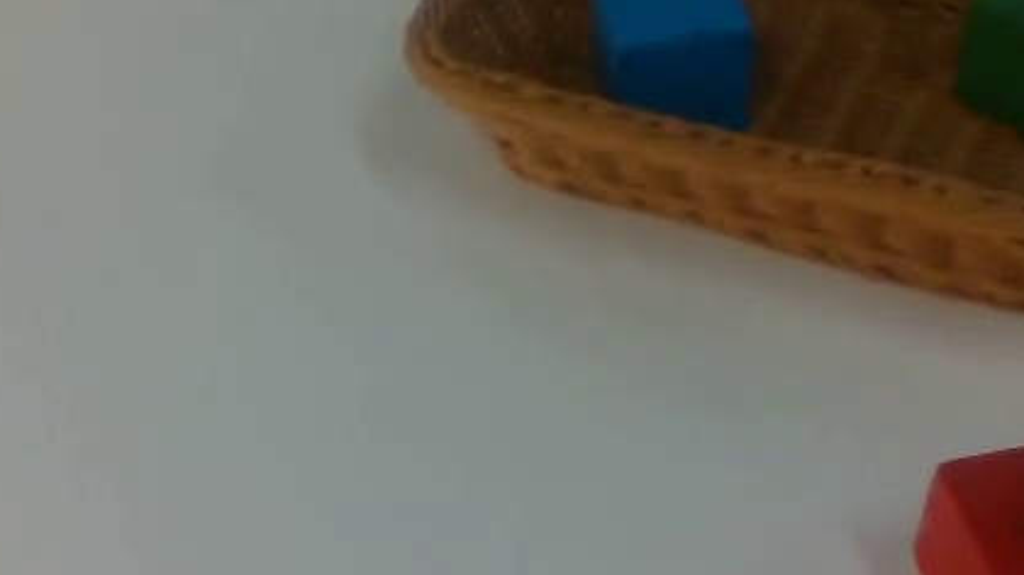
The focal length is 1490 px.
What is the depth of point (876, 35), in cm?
61.1
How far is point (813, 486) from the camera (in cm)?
48.3
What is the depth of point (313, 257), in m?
0.568
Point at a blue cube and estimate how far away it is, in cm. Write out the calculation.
Position in the image: (671, 18)
Edges: (598, 42), (754, 42)
Size in pixels = 754 - 598 = 156 px
Physical size ≈ 5.6 cm
Depth = focal length · physical size / size in pixels = 1490 · 5.6 / 156 = 53.5 cm
